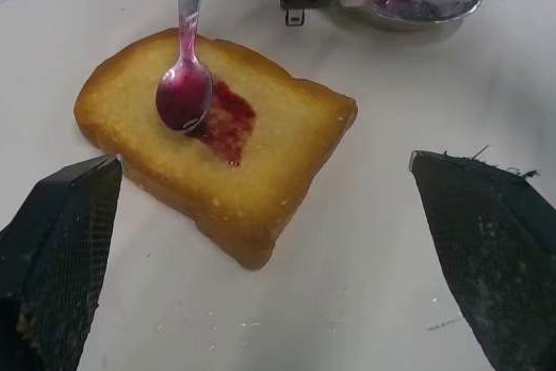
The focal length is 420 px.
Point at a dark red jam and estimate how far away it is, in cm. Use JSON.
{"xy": [228, 114], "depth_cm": 22.2}
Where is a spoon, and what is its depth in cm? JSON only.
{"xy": [185, 76], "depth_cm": 20.3}
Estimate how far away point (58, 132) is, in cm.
23.8
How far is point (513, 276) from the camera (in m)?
0.066
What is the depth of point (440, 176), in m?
0.091
